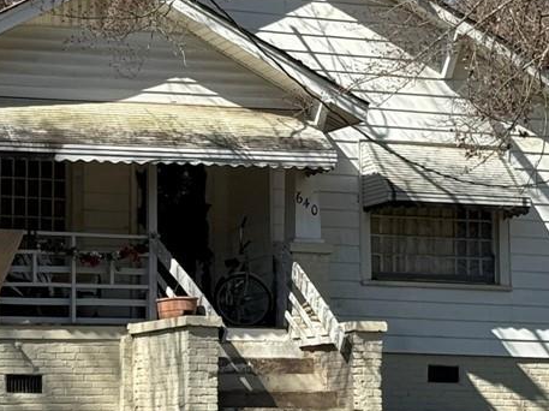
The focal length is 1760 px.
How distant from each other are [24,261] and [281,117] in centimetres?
339

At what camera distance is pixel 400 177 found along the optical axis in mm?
21773

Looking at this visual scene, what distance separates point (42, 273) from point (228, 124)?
2.68 m

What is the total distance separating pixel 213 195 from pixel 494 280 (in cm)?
374

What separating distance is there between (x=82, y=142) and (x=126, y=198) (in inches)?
120

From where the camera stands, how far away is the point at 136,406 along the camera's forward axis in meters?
19.0

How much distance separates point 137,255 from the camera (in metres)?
19.9

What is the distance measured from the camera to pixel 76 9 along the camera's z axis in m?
19.3

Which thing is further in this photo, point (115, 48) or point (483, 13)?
point (115, 48)

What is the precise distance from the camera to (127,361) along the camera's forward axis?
19199 millimetres

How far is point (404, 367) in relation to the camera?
2204 cm

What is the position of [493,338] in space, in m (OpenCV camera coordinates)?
(2.75, 1.67, 22.49)

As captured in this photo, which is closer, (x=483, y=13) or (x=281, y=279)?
(x=483, y=13)

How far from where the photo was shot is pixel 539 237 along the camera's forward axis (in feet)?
74.8

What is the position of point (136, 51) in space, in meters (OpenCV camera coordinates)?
(-1.57, -1.76, 20.01)

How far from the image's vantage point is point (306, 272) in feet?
67.1

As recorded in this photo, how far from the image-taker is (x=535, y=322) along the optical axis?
74.4 feet

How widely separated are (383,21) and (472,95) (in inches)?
57.0

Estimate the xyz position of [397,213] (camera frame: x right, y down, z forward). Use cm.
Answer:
(154, 10, 2237)

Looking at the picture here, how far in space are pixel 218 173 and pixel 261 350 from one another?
12.9 feet
